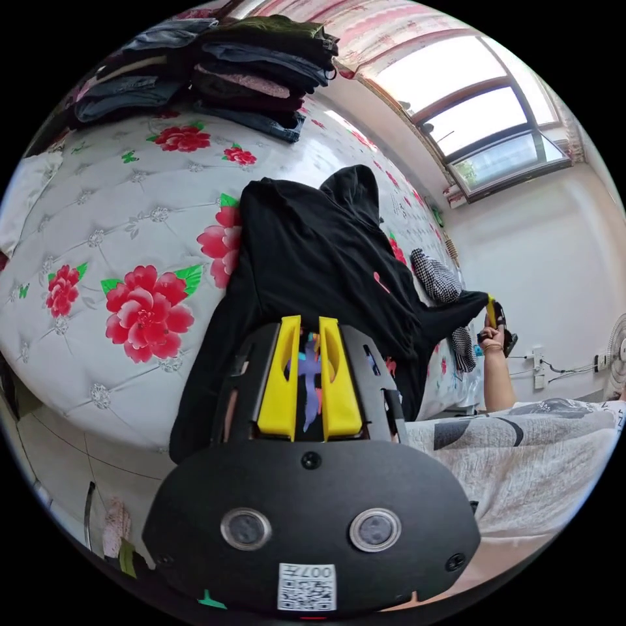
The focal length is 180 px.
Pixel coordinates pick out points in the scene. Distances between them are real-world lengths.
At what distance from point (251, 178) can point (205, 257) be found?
0.23 metres

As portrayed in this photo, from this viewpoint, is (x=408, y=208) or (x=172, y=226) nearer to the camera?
(x=172, y=226)

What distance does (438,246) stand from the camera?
4.061 feet

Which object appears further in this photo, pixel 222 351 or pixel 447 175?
pixel 447 175

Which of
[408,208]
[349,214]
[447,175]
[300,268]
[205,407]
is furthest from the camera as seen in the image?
[447,175]

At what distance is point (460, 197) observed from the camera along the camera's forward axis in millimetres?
1308

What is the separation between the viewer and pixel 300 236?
0.34 m

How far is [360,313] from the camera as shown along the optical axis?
0.39 m

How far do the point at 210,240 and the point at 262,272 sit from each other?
104 mm

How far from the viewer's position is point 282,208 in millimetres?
314

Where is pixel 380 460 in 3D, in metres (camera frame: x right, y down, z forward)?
(0.021, 0.045, 0.045)

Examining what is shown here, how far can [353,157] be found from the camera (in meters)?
0.70

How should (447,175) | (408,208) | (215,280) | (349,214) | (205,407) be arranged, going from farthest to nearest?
(447,175), (408,208), (349,214), (215,280), (205,407)

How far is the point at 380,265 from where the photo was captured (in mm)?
498

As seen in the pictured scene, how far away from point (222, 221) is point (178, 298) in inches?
6.12

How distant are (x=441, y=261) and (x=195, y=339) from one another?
1542 millimetres

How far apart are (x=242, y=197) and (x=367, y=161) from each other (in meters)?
0.97

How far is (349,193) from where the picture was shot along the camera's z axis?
46.6 centimetres

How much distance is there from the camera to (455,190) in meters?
1.30

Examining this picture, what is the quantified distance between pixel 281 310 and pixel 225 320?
0.276ft

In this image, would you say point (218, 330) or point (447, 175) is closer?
point (218, 330)

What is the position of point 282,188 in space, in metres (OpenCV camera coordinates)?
(-0.074, -0.293, 0.351)

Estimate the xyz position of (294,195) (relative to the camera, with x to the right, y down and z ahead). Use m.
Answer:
(-0.048, -0.285, 0.374)
